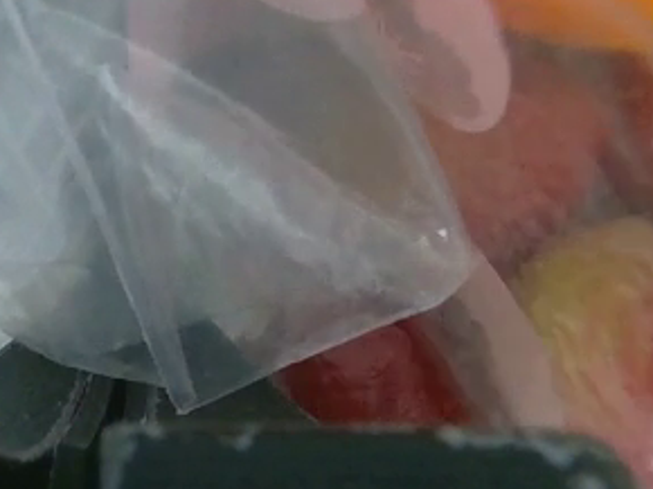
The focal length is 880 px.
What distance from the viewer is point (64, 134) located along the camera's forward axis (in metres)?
0.119

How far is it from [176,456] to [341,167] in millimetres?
89

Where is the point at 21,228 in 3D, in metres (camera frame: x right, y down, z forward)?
(-0.045, -0.002, 0.127)

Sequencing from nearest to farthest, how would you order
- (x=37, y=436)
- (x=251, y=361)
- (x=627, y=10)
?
1. (x=37, y=436)
2. (x=251, y=361)
3. (x=627, y=10)

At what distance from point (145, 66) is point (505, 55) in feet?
0.161

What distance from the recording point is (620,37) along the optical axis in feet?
0.403

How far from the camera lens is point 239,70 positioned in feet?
0.383

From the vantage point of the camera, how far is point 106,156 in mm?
116

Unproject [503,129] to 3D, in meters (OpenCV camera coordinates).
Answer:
(0.024, -0.016, 0.126)

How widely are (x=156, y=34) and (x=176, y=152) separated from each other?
0.054 ft

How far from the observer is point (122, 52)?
0.379 feet

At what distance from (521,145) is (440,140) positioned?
0.012 metres

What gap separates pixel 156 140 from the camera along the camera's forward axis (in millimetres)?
114

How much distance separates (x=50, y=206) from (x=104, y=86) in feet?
0.067

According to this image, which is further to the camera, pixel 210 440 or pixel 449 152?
pixel 449 152

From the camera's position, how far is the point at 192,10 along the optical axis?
114 millimetres

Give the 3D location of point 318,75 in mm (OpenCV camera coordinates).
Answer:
(-1, -23, 118)

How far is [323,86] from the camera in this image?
0.389 ft

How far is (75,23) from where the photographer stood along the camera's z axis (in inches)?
4.54

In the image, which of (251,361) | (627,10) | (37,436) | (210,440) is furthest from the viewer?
(627,10)

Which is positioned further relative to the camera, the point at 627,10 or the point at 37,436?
the point at 627,10

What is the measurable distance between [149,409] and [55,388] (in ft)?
0.034
